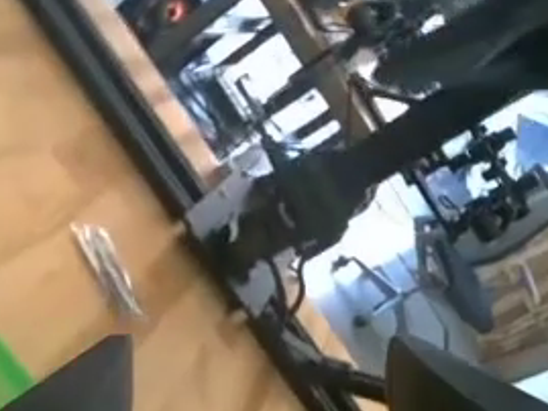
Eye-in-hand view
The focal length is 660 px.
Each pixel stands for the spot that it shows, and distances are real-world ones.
Point <133, 175> and point <544, 287> are 4.37 m apart.
The distance from the camera to point <544, 287> comes out to 4.52 m.
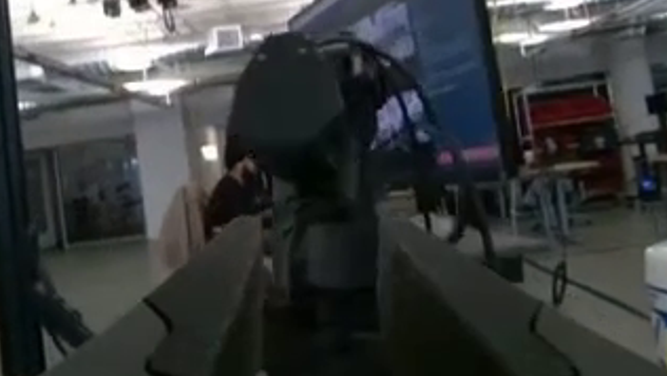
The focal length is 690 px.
Point <34, 66> and point <51, 203> are 1.12 m apart.
The distance from the camera to point <34, 66> comes out to 5.17 m.
